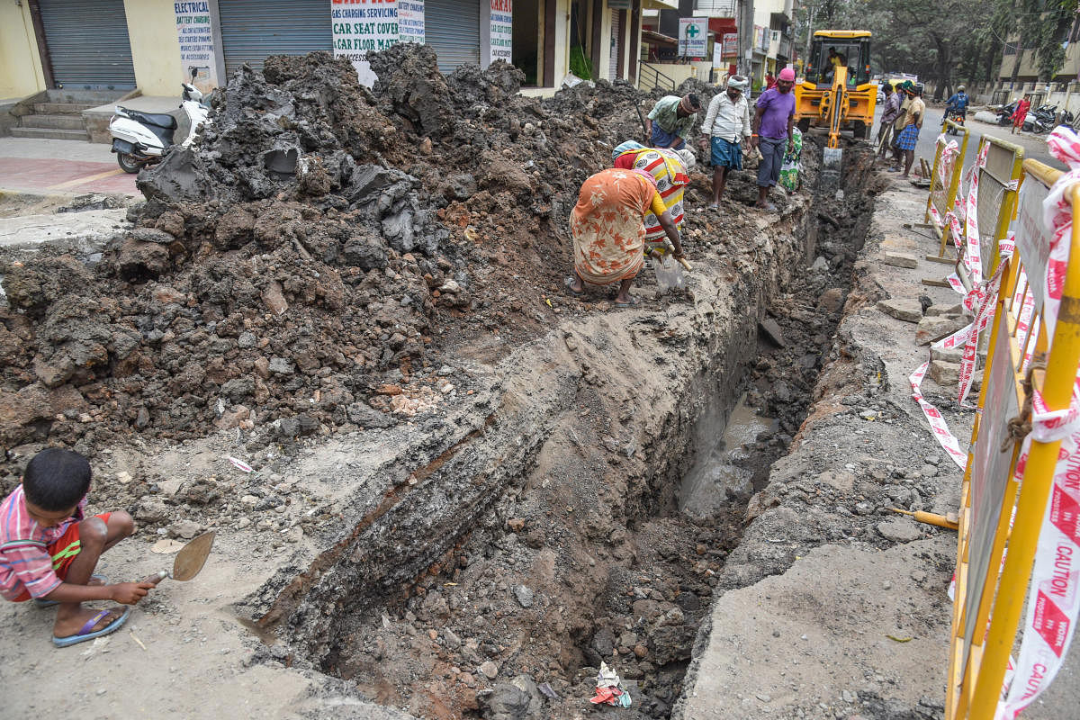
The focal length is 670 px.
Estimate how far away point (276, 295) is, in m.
3.998
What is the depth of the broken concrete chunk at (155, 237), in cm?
420.3
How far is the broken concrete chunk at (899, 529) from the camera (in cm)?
332.8
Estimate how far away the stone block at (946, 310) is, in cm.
583.2
